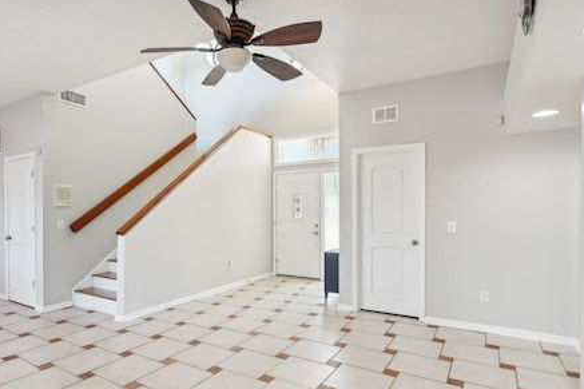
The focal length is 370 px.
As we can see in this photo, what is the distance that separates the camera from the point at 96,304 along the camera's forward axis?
4378 mm

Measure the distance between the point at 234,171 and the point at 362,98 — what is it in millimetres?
2419

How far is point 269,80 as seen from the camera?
748 cm

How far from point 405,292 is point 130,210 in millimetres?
4158

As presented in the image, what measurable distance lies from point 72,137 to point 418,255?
4684mm

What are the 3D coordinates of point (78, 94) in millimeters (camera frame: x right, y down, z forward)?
(-2932, -1366, 4813)

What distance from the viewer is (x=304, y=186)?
6.88 metres

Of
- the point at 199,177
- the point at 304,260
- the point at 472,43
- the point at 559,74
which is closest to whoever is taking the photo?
the point at 559,74

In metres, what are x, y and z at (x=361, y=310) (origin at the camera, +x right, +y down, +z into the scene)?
(0.85, 1.47, 4.67)

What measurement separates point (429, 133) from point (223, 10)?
2645mm

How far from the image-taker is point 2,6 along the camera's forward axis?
102 inches

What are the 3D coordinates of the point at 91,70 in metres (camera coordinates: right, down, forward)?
(-2.19, -1.35, 3.86)

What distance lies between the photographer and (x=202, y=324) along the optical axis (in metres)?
4.02

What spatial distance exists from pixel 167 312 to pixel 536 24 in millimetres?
4343

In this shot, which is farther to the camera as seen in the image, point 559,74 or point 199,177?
point 199,177

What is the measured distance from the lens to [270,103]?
744 cm

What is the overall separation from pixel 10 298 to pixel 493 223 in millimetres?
6243

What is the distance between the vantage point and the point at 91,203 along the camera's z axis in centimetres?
500

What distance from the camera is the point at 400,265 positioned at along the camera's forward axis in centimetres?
450

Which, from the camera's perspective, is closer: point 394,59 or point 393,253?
point 394,59

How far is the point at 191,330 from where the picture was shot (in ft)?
12.4

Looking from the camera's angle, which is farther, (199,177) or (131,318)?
(199,177)

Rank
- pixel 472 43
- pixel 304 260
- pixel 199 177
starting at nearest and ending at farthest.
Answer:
1. pixel 472 43
2. pixel 199 177
3. pixel 304 260
